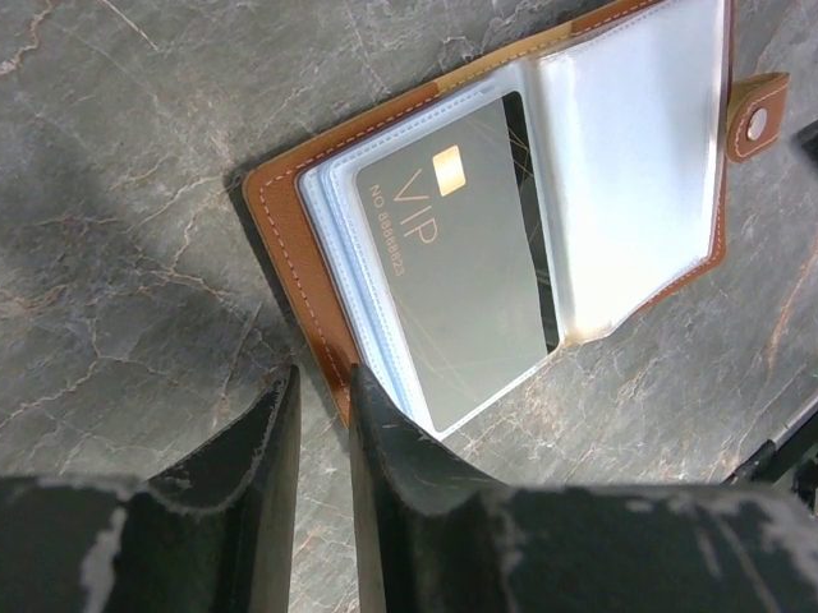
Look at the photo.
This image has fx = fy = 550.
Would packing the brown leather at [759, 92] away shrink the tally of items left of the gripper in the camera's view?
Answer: no
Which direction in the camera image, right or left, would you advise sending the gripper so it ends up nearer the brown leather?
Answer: right
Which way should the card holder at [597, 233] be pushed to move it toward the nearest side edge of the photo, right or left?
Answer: right
